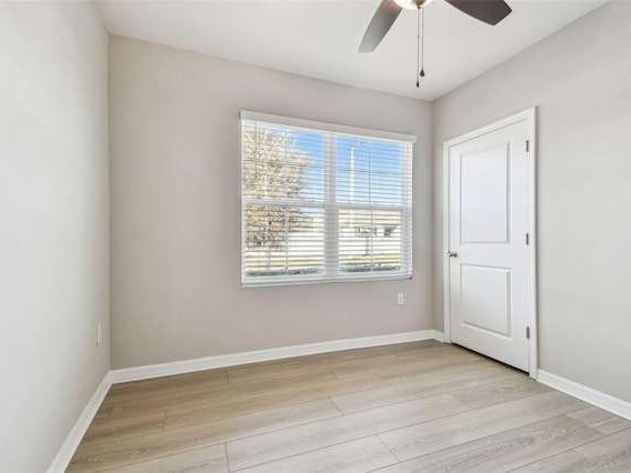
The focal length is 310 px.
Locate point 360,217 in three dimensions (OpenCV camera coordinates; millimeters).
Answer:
(457, -197, 3114)

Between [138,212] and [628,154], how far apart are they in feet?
11.0

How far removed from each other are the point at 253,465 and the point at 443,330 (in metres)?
2.45

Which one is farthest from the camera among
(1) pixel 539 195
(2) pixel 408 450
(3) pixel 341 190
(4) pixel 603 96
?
(3) pixel 341 190

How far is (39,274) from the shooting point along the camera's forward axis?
4.22 ft

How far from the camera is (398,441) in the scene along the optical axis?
166cm

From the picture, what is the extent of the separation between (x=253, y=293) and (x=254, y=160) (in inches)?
46.0

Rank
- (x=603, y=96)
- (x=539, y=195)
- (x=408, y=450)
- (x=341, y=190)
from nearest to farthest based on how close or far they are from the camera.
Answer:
1. (x=408, y=450)
2. (x=603, y=96)
3. (x=539, y=195)
4. (x=341, y=190)

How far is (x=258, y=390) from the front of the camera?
2.23m

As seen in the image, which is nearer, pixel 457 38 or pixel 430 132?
pixel 457 38

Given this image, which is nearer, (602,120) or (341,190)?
(602,120)

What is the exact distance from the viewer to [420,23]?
7.18ft

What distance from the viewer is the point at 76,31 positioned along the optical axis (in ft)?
5.61

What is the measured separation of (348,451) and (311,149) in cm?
234

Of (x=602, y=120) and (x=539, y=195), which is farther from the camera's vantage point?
(x=539, y=195)

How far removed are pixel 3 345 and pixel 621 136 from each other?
3.23m

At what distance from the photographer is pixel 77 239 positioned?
5.62 ft

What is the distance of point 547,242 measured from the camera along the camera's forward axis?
232 centimetres

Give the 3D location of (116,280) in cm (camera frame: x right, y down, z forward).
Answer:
(-151, 33, 236)

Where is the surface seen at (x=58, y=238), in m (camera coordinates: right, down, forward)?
(-1.22, 0.01, 1.47)

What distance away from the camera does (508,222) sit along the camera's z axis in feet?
8.55

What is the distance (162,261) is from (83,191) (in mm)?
801

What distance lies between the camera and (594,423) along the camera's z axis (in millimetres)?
1814
